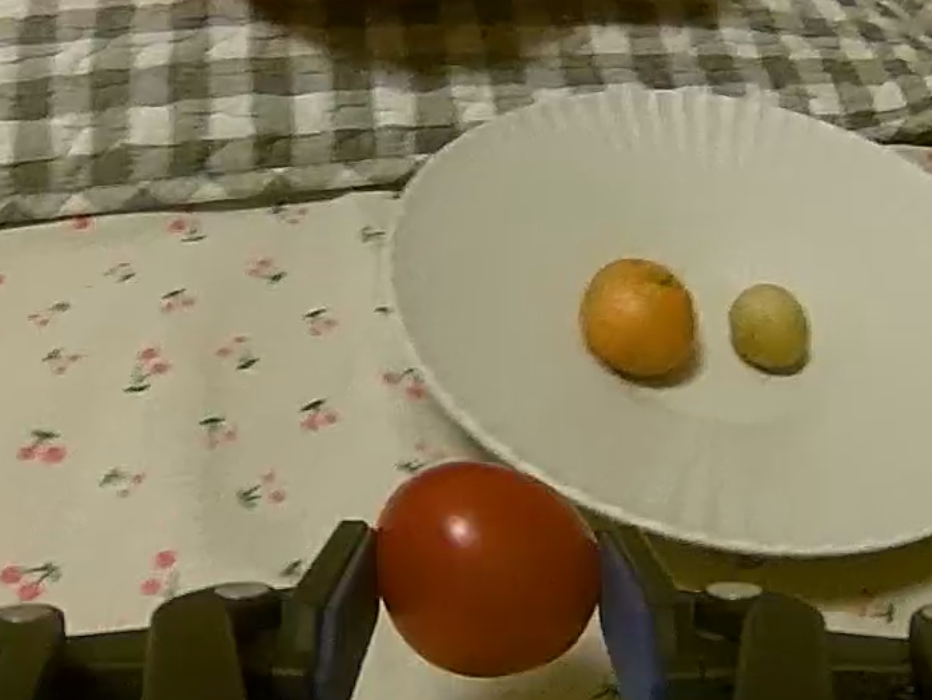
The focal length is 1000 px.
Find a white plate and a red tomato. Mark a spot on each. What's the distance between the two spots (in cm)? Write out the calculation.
White plate: at (905, 485), depth ≈ 24.7 cm
Red tomato: at (488, 568), depth ≈ 14.2 cm
Gap across the image ≈ 11.1 cm
Depth gap = 24.7 - 14.2 = 10.5 cm
Distance = √(gap across the image² + depth gap²) = √(11.1² + 10.5²) = 15.3 cm
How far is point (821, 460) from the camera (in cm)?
26.8
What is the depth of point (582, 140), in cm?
35.6
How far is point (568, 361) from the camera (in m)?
0.30
